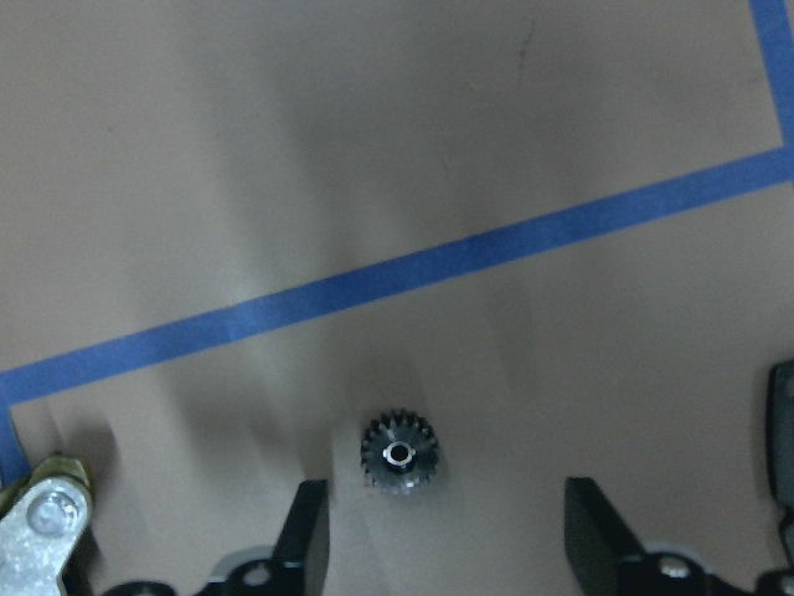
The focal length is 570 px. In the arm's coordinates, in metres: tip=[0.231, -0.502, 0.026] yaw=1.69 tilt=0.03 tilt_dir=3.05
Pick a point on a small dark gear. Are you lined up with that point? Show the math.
Small dark gear: at (398, 446)
Where the gripper would land: (439, 477)
Gap right in the image ≈ -0.013 m
Gap up in the image ≈ 0.012 m
Image right, in the arm's axes = (cos(yaw), sin(yaw)) = (cos(1.69), sin(1.69)) = (-0.119, 0.993)
Image up, in the arm's axes = (-sin(yaw), cos(yaw)) = (-0.993, -0.119)
Move = gap right · image right + gap up · image up = -0.013 · (-0.119, 0.993) + 0.012 · (-0.993, -0.119) = (-0.010, -0.014) m
New position = tip + move = (0.231, -0.502) + (-0.010, -0.014) = (0.221, -0.516) m
Length of the move = √((-0.010)² + (-0.014)²) = 0.017 m
Lined up (within 0.02 m)? 0.017 < 0.02, so yes
